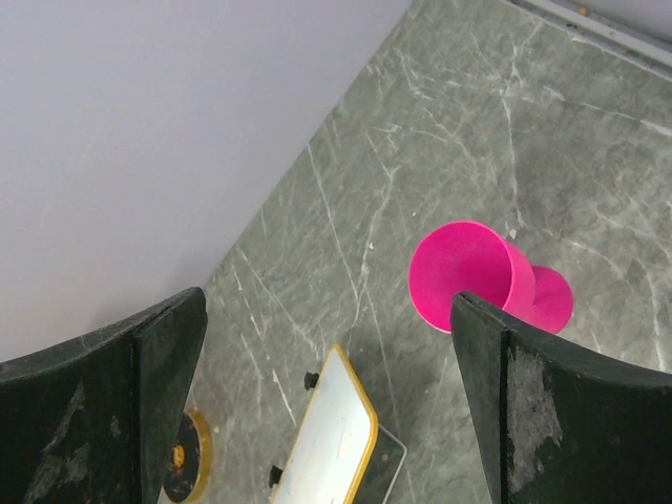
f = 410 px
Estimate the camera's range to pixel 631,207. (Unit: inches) 14.8 in
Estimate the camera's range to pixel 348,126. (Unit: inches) 26.0 in
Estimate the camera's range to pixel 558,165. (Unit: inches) 16.9 in
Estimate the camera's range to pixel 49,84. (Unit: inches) 19.0 in
